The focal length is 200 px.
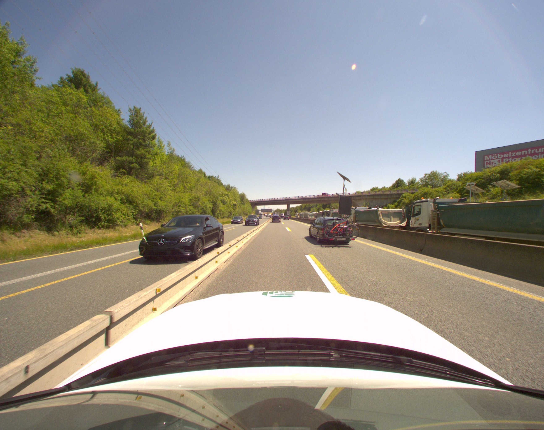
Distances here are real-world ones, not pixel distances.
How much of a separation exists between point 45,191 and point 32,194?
0.86 metres

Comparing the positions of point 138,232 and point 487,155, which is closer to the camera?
point 138,232

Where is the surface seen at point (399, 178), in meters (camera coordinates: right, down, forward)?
(46.64, -13.16, 76.63)

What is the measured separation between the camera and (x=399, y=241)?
993cm

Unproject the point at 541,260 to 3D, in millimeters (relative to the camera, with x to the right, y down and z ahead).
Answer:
(6024, 1032, 4615)

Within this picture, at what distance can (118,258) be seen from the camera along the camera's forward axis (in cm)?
752

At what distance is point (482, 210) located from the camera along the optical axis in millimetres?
9264

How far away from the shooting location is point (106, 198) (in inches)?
619

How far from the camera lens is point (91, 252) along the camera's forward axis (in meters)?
8.58

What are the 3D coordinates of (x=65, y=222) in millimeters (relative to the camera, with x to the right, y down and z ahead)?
(-13240, 513, 12801)

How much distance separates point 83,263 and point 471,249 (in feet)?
40.4

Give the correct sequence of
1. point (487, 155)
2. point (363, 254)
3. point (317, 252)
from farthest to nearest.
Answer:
1. point (487, 155)
2. point (317, 252)
3. point (363, 254)

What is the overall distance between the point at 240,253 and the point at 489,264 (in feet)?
25.5

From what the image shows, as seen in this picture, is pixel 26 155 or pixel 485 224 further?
pixel 26 155

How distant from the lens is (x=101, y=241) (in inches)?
439

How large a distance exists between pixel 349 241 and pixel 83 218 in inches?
623

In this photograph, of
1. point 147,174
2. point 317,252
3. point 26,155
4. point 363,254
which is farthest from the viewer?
point 147,174

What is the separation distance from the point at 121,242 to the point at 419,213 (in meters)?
19.2

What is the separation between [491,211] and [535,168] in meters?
35.3

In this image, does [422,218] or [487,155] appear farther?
[487,155]

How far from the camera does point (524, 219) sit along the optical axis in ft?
25.1

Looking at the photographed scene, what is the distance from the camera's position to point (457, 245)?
6.78m

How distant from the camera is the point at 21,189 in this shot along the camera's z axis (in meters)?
9.39
